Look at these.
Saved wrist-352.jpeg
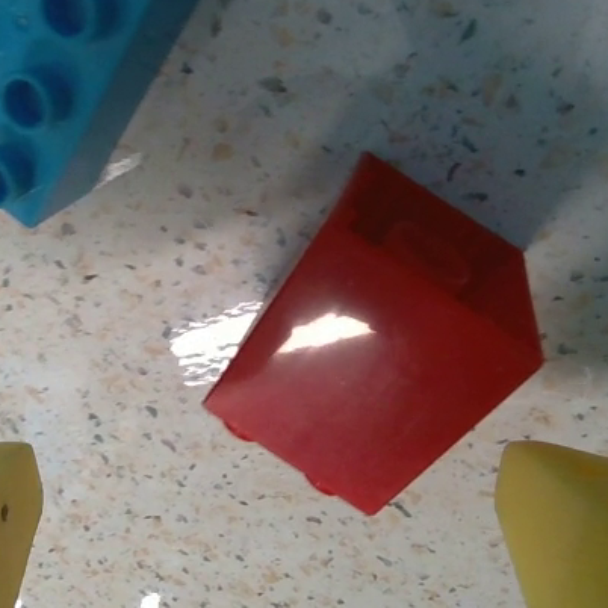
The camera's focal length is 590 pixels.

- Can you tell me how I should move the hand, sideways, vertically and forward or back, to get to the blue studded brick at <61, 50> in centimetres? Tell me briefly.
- Roughly 3.0 cm to the left, 6.0 cm up and 2.2 cm forward.
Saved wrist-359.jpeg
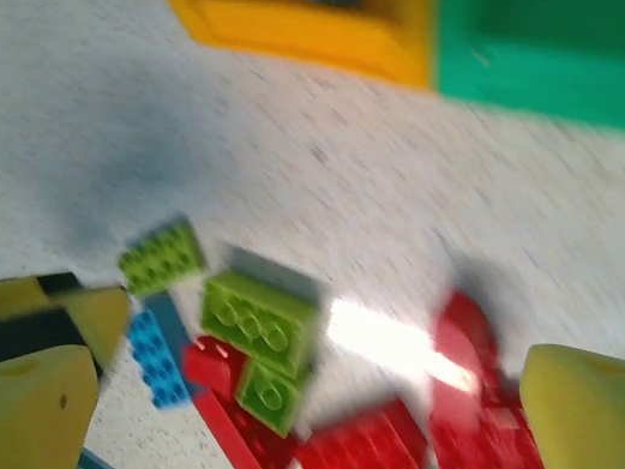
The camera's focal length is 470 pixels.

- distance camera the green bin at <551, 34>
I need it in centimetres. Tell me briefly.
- The depth is 17.8 cm.
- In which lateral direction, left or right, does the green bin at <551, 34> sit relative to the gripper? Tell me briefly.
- Right!
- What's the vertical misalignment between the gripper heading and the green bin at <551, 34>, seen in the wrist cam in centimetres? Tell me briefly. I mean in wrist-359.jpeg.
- Just 4.8 cm up.
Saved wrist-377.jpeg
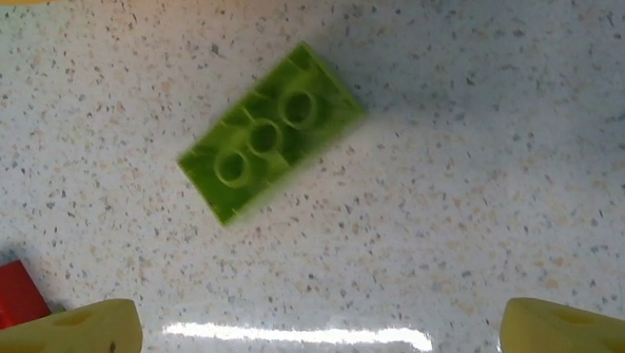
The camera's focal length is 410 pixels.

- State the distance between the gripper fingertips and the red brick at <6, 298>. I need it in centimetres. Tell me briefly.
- Looks like 17.3 cm.
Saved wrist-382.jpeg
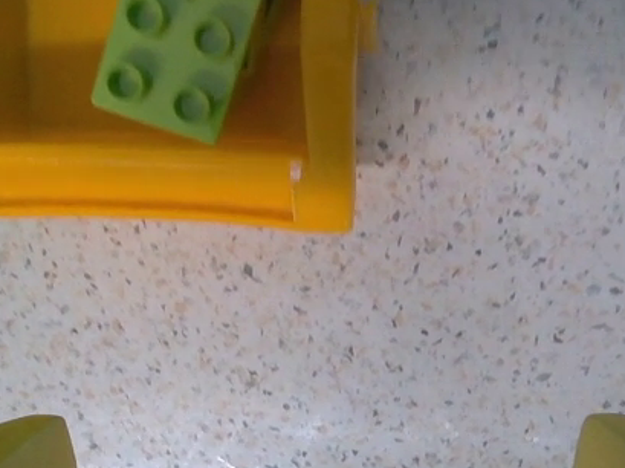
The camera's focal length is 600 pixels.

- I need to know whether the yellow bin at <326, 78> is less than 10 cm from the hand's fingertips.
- yes
